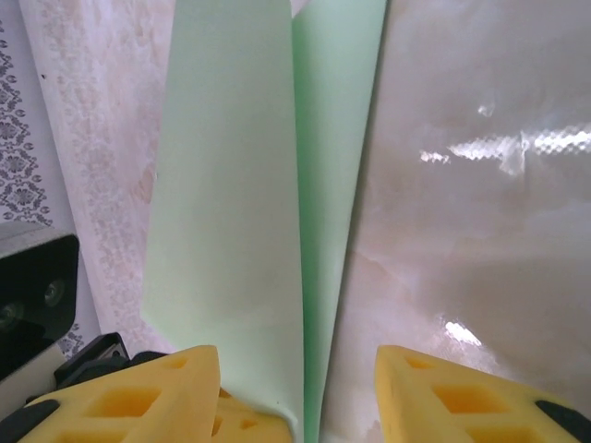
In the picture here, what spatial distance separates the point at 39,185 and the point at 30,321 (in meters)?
0.661

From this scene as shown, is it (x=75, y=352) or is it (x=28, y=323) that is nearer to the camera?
(x=28, y=323)

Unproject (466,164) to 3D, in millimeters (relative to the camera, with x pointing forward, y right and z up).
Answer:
(86, 41, 15)

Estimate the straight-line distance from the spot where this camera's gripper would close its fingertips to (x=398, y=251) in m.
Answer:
0.043

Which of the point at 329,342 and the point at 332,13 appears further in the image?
the point at 329,342

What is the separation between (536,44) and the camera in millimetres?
71

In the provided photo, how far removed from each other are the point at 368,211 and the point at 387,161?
0.67 inches

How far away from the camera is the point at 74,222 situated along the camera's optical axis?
66.3 centimetres

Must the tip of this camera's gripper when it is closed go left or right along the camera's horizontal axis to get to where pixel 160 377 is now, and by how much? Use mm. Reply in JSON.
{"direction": "left", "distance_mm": 28}

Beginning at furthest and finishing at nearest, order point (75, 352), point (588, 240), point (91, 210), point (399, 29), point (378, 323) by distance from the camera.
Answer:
1. point (75, 352)
2. point (91, 210)
3. point (378, 323)
4. point (399, 29)
5. point (588, 240)

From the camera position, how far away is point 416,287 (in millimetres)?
105

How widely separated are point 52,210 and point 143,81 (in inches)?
21.45

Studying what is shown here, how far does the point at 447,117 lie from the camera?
0.088m

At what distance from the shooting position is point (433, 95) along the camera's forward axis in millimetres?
89

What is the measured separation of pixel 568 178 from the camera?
7.1 cm

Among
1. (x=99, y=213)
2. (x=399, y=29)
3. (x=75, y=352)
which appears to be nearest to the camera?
(x=399, y=29)

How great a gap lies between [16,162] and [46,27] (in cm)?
27.2

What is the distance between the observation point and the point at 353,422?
0.140 meters

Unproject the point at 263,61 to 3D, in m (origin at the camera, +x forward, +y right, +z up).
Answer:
(0.116, -0.010, 0.052)

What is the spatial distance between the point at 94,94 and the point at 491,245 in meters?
0.379

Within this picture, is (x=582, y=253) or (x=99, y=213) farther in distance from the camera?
(x=99, y=213)

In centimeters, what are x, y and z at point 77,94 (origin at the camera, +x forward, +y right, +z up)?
(41.2, -25.1, 15.0)

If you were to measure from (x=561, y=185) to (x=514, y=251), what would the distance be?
0.057 feet

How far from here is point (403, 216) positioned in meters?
0.103

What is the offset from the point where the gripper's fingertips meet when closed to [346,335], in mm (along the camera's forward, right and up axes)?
(40, 18, -5)

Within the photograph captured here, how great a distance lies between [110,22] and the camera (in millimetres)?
268

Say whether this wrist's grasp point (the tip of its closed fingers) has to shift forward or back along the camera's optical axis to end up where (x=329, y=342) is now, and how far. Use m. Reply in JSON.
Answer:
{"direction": "forward", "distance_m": 0.046}
